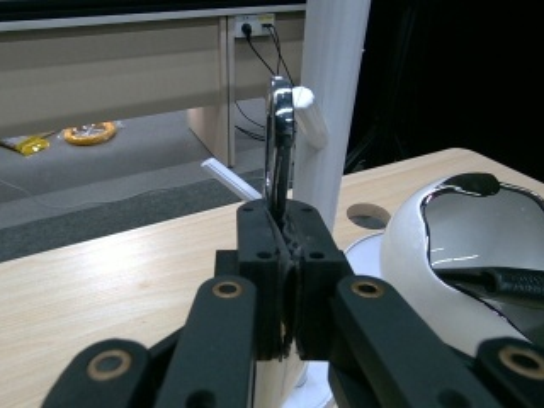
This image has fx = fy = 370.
What's the depth to the white chrome-rimmed bowl near (497, 247)?
(A) 302 mm
(B) 152 mm
(C) 38 mm
(D) 76 mm
(A) 302 mm
Is the spot at pixel (249, 87) less than 4000 mm from the camera?
(A) No
(B) Yes
(B) Yes
How much farther from the camera is the spot at pixel (68, 121) than the spot at pixel (505, 317)?
(A) 768 mm
(B) 1120 mm
(B) 1120 mm
Estimate the distance between the camera and the spot at pixel (459, 182).
(A) 61 mm
(B) 250 mm
(C) 124 mm
(D) 30 mm
(B) 250 mm
Work out whether the spot at pixel (334, 140) or the spot at pixel (386, 106) is the more distant one.
(A) the spot at pixel (334, 140)
(B) the spot at pixel (386, 106)
(B) the spot at pixel (386, 106)
What's the distance from my viewpoint to the spot at pixel (209, 53)?
(A) 729 mm
(B) 1473 mm
(C) 361 mm
(B) 1473 mm
